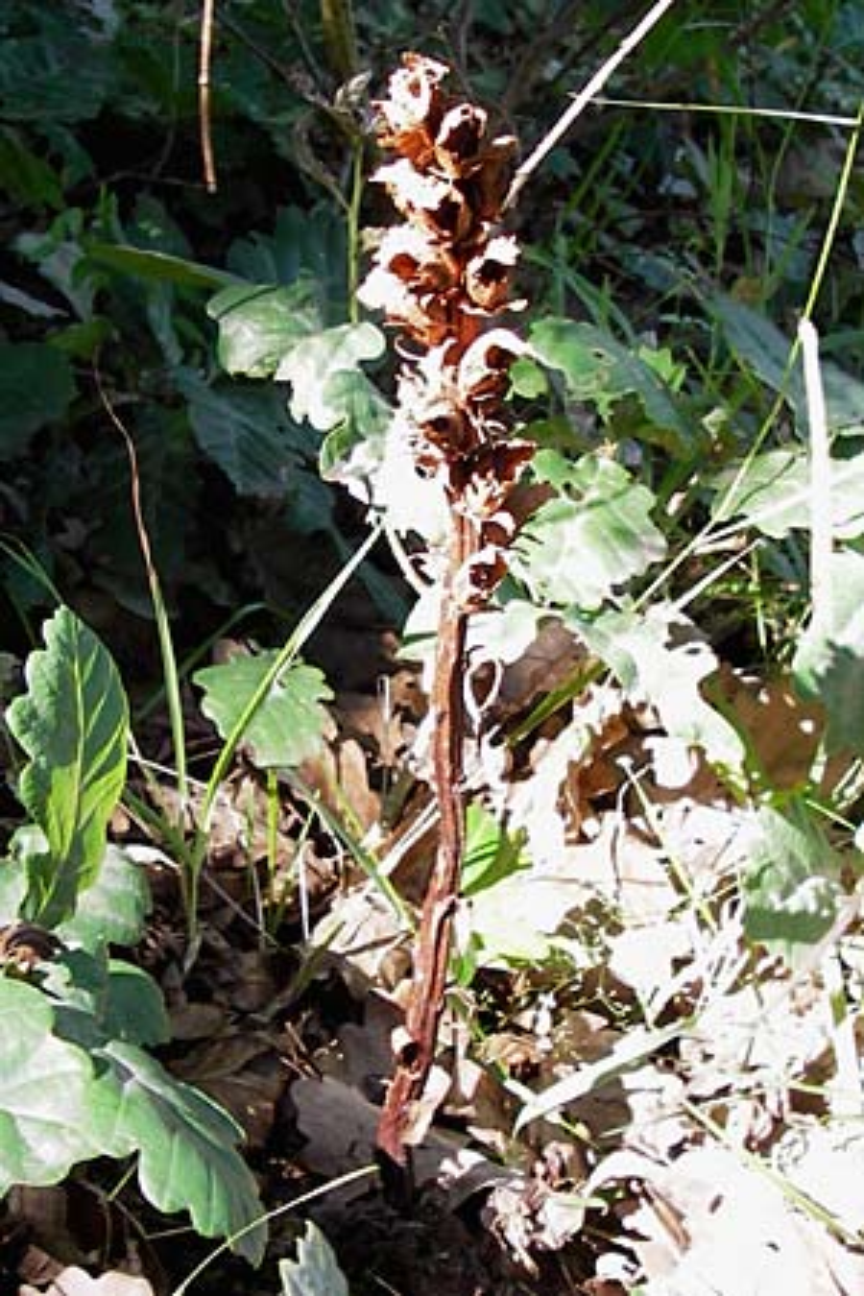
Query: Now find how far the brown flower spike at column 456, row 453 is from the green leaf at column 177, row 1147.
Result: around 15.6cm
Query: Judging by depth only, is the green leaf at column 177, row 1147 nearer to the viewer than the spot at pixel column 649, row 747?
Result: yes
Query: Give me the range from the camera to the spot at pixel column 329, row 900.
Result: around 83.5cm
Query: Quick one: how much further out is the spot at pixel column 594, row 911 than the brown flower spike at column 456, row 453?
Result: around 23.2cm
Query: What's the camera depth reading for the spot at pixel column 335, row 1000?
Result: around 81.2cm
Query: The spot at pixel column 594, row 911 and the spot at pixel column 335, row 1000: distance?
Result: around 8.3cm
